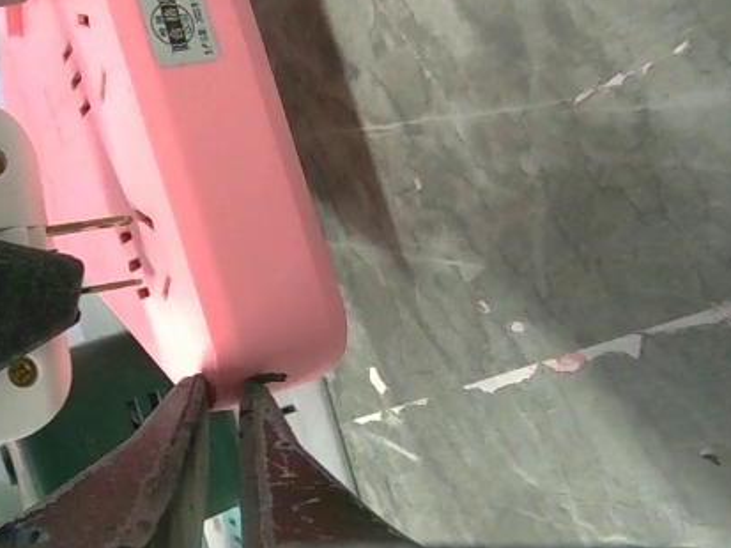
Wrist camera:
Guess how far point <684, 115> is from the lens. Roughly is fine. Looks like 11 cm.
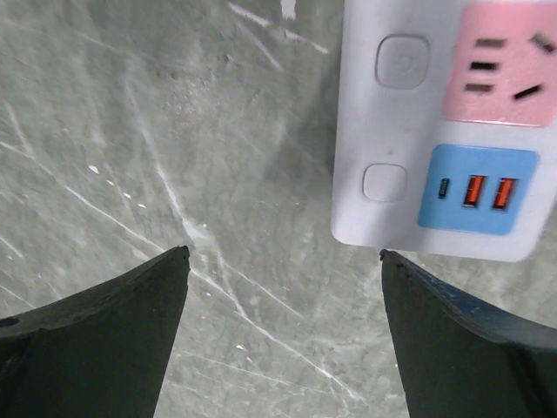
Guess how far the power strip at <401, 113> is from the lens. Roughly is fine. Looks like 12 cm.
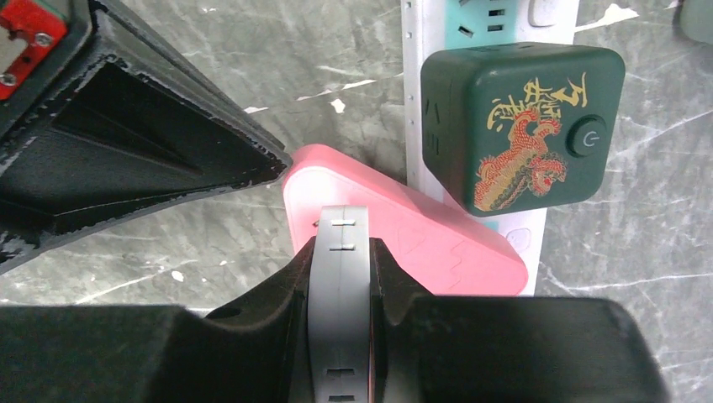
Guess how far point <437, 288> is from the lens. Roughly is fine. Looks like 18 cm.
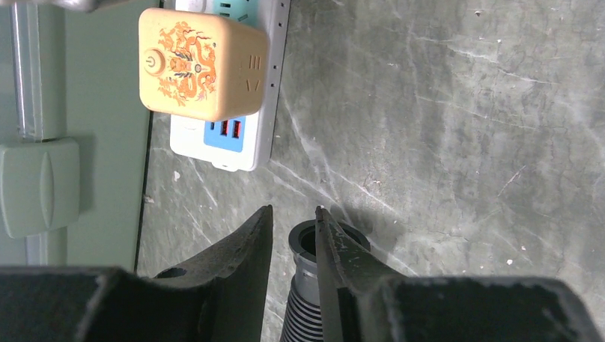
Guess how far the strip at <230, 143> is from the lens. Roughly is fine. Looks like 24 cm.
